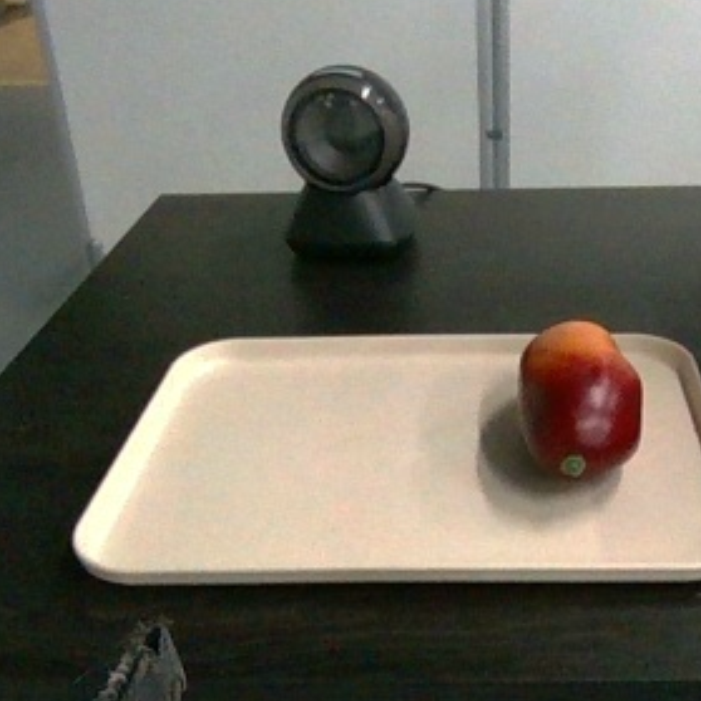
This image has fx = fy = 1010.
The span of the mango from edge to edge is 5.9 cm.
The camera is separated from the mango by 46.6 cm.
